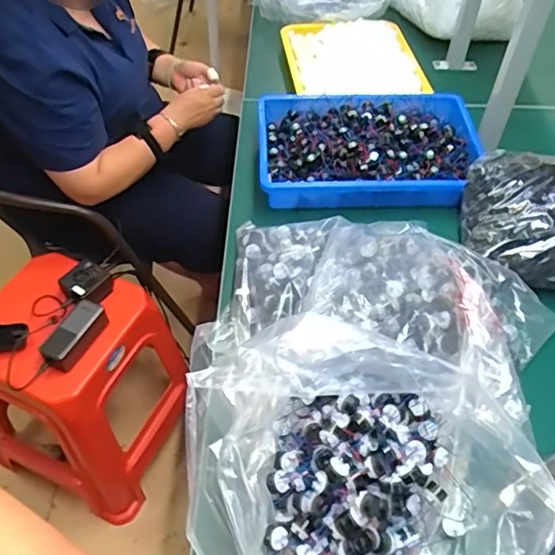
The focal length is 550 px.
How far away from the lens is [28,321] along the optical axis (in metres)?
1.06

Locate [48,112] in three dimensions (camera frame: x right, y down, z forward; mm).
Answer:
(-409, -294, 981)

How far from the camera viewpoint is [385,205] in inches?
34.98

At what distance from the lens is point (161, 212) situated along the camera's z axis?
1.19m

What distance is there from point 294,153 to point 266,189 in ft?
0.45

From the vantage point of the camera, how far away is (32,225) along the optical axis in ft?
3.97

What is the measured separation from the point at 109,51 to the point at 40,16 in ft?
0.75

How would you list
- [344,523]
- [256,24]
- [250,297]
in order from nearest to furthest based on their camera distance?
[344,523]
[250,297]
[256,24]

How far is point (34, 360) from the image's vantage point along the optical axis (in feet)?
3.35

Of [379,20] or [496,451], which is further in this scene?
[379,20]

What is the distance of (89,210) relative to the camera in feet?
3.73

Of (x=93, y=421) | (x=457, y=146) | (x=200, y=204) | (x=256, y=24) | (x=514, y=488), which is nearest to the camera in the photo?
(x=514, y=488)

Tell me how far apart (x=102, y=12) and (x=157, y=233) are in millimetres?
456

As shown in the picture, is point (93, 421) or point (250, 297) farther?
point (93, 421)

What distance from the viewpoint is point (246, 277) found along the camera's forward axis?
2.452 feet

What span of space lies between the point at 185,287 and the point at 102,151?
74.6cm

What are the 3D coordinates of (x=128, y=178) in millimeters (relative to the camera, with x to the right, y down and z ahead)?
(-305, -202, 1124)

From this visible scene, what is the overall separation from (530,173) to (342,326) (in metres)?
0.45

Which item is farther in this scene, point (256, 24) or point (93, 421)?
point (256, 24)

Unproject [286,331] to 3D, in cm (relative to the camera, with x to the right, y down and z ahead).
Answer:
(0.8, 5.3, 54.3)

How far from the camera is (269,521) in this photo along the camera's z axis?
55.8 cm

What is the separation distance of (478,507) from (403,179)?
492 millimetres

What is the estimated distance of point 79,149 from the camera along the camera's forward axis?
104.2 centimetres
